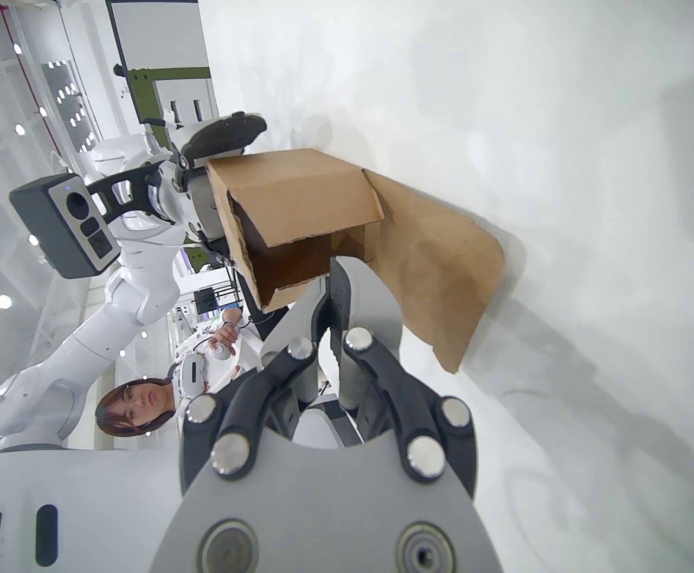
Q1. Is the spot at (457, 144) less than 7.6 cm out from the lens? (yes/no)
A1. no

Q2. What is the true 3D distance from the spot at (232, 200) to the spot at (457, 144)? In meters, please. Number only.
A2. 0.112

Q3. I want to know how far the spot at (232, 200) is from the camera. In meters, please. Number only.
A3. 0.140

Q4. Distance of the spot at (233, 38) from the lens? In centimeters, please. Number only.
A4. 29.2

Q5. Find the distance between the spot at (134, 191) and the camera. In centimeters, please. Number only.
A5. 22.7

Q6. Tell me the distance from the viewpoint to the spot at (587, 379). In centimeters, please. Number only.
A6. 7.8

